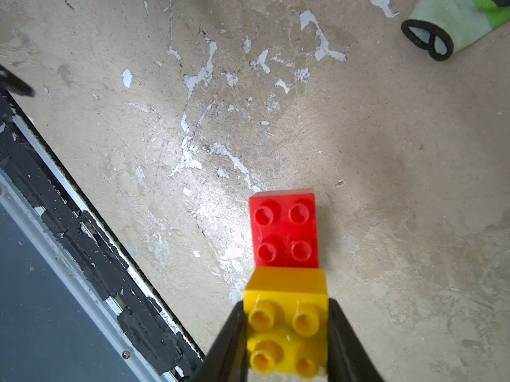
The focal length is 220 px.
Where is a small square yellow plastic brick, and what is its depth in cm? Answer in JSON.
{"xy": [286, 293], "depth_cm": 8.0}
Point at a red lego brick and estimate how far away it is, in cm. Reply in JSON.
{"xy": [283, 211], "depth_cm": 10.2}
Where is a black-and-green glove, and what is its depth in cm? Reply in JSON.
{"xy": [445, 24], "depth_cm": 18.2}
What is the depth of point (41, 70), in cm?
24.4
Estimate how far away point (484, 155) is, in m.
0.214
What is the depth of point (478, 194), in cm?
21.9
